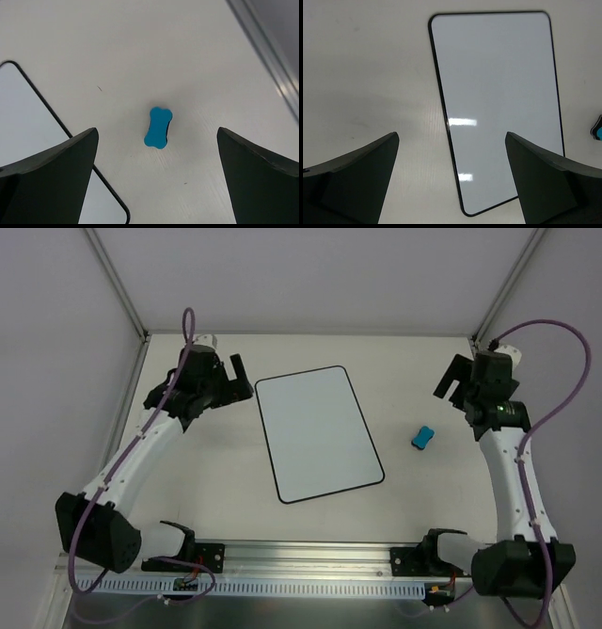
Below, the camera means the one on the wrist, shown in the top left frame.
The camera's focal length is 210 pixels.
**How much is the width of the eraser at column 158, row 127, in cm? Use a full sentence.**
The eraser at column 158, row 127 is approximately 3.5cm in width.

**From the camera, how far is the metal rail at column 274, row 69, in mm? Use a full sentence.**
The depth of the metal rail at column 274, row 69 is 376mm.

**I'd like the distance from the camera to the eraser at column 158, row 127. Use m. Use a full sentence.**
From the viewpoint of this photo, the eraser at column 158, row 127 is 0.366m away.

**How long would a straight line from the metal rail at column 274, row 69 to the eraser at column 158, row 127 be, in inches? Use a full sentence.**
Going straight from the metal rail at column 274, row 69 to the eraser at column 158, row 127 covers 9.3in.

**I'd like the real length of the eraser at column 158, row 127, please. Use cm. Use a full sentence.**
The overall length of the eraser at column 158, row 127 works out to 7.0cm.

